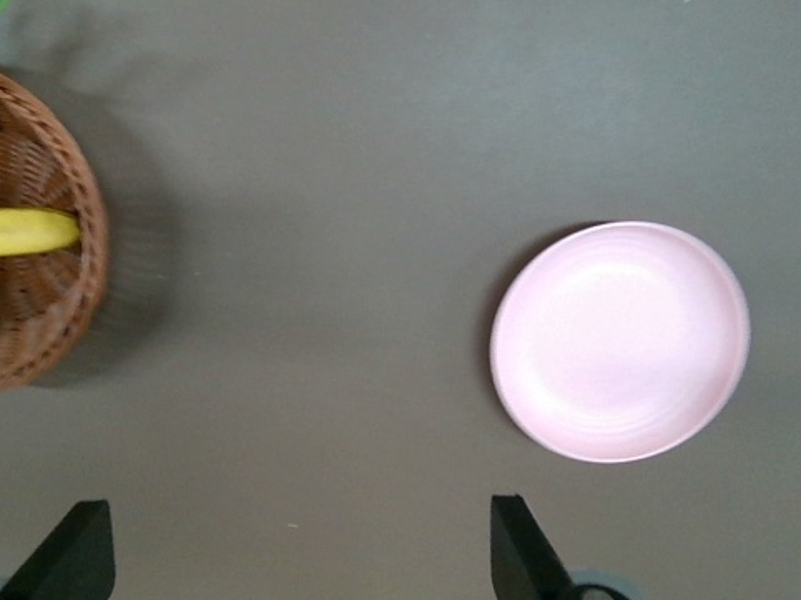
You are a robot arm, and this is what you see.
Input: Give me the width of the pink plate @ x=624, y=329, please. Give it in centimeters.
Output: 19.8 cm
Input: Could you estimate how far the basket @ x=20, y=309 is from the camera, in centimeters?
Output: 50.9 cm
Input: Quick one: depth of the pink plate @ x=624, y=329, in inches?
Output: 20.2 in
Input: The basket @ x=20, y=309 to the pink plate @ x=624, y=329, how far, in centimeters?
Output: 48.1 cm
